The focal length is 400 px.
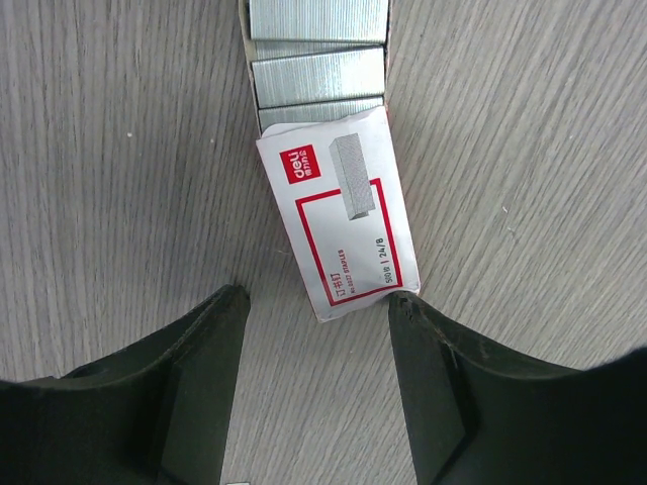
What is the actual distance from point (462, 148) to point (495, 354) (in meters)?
0.071

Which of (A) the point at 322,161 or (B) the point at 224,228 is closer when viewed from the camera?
(A) the point at 322,161

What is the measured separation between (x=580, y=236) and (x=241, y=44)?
132 millimetres

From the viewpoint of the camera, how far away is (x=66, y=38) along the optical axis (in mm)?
111

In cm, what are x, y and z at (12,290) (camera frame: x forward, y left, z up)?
(15.0, 11.9, -1.7)

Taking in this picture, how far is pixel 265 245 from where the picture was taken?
0.466 ft

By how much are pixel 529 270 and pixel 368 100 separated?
90 mm

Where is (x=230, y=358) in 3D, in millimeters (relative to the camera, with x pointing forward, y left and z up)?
(126, 30, -36)

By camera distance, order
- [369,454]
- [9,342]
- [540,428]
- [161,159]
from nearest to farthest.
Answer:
[540,428], [161,159], [9,342], [369,454]

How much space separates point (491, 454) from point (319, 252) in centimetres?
7.8

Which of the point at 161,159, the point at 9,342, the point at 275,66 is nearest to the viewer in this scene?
the point at 275,66

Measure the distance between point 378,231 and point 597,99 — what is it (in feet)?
0.256

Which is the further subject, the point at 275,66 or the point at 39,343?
the point at 39,343

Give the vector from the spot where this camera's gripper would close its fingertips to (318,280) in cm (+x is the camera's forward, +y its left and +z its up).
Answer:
(-1.4, -0.2, 0.6)

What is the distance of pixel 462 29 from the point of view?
0.365 feet

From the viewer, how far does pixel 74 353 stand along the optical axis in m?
0.164

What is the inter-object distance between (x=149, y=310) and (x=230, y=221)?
0.172ft

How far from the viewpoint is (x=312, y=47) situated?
4.14 inches

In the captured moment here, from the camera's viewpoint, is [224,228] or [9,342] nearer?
[224,228]

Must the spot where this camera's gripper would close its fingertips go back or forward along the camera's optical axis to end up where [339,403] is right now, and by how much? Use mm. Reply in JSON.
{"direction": "forward", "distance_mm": 30}

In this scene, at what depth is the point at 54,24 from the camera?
0.359 feet

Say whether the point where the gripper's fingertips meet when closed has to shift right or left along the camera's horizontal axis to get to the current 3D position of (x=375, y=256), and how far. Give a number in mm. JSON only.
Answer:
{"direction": "right", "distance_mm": 20}

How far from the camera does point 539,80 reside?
0.118 metres

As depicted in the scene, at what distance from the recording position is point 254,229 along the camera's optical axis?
5.48 inches

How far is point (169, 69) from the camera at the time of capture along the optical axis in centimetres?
11.5

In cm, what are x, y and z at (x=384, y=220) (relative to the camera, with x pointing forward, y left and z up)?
(12.6, -1.9, 0.8)

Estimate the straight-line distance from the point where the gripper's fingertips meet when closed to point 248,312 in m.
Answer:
0.027
